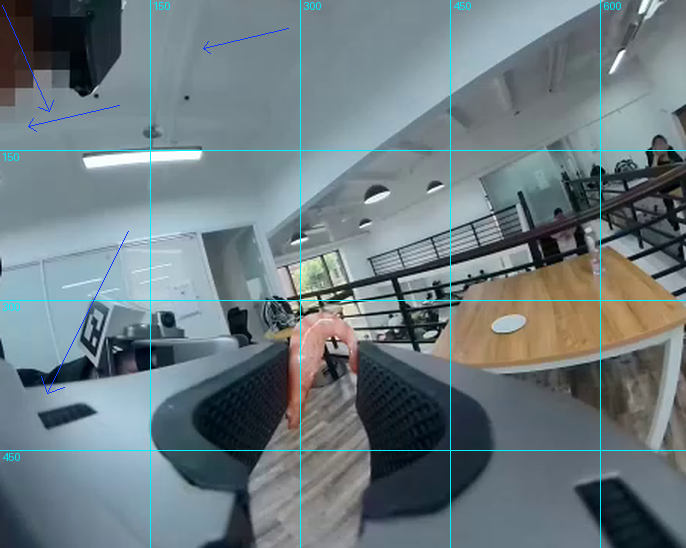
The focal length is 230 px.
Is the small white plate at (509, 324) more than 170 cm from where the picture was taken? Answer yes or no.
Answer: no
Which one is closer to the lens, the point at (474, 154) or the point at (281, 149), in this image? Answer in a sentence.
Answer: The point at (281, 149) is closer.
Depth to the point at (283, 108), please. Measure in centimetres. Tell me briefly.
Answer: Looks like 195 cm.
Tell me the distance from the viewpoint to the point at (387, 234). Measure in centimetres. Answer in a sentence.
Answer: The camera is 656 cm from the point at (387, 234).
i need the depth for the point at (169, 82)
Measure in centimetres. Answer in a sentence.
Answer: I'd estimate 115 cm.
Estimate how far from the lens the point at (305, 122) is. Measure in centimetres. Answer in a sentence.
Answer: I'd say 181 cm.
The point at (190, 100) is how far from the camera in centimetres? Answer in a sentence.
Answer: It's roughly 143 cm from the lens.
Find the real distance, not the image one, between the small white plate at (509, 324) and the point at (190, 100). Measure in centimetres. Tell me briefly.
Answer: Roughly 267 cm in a straight line.
